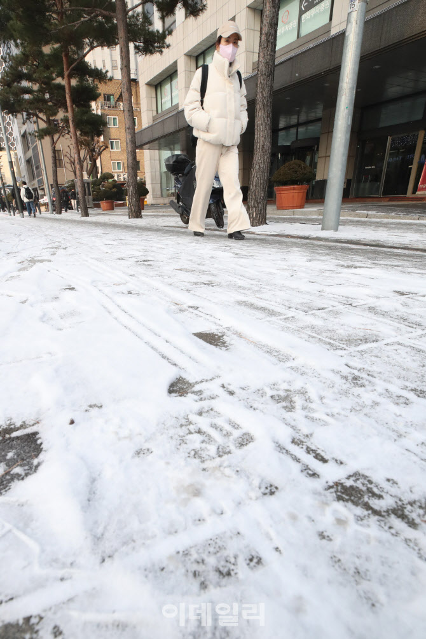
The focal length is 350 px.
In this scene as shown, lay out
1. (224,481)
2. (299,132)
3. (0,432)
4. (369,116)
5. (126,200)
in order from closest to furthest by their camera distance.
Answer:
1. (224,481)
2. (0,432)
3. (369,116)
4. (299,132)
5. (126,200)

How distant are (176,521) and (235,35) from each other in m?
4.49

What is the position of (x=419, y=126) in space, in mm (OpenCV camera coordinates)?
(6359, -5958, 10867)

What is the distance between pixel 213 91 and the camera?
12.9ft

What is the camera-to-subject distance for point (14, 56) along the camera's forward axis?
1653 centimetres

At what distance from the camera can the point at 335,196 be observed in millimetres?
5059

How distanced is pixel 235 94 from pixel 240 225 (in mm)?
1427

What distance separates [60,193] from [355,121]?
19.1 m

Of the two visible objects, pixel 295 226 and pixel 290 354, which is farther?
pixel 295 226

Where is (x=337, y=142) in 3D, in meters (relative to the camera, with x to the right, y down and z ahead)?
(1.76, -2.49, 4.97)

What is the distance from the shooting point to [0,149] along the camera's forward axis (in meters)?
25.4

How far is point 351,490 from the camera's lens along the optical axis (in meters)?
0.67

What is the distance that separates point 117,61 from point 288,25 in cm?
5202

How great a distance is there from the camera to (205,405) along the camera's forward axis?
93 cm

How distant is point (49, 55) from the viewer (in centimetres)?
1486

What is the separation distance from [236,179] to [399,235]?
7.16 feet

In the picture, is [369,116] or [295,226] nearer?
[295,226]

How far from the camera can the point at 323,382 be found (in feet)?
3.43

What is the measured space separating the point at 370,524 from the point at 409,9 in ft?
31.3

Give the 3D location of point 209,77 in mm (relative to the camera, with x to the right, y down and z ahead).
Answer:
(-39, -2681, 3912)

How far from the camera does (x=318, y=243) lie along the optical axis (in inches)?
159

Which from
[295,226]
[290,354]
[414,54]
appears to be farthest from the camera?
[414,54]

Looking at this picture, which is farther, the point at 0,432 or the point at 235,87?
the point at 235,87
